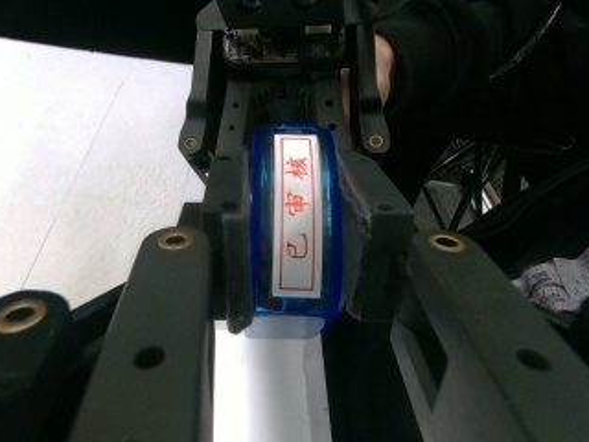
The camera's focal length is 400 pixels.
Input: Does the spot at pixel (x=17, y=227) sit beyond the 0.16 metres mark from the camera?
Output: Yes
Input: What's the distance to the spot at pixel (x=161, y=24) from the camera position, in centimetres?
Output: Looks like 53.7 centimetres.
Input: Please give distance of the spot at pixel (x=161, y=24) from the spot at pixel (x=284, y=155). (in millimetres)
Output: They're about 528 millimetres apart.
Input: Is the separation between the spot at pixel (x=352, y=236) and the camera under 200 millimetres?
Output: Yes
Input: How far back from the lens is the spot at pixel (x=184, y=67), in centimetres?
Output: I'd say 48.1 centimetres.
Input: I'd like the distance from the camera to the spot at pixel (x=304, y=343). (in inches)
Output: The depth is 10.5 inches.
